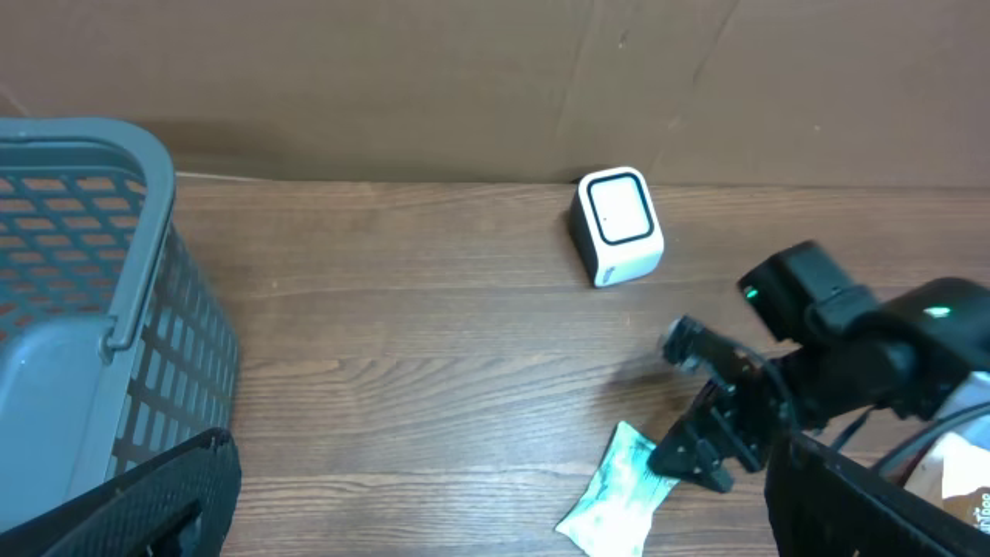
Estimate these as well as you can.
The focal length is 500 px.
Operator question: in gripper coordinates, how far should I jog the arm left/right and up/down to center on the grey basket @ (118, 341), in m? It's 0.222 m to the left and 0.088 m down.
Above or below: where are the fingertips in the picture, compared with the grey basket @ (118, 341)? The fingertips appear below the grey basket @ (118, 341) in the picture.
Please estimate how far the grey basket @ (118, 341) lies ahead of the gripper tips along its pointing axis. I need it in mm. About 174 mm along the axis.
